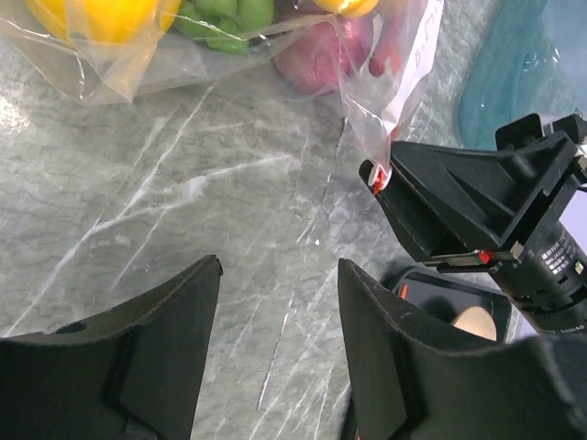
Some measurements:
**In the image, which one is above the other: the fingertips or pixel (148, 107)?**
Pixel (148, 107) appears above the fingertips in the image.

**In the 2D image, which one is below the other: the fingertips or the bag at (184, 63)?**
In the 2D image, the fingertips are below the bag at (184, 63).

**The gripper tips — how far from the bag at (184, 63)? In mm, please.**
Estimated at 149 mm.

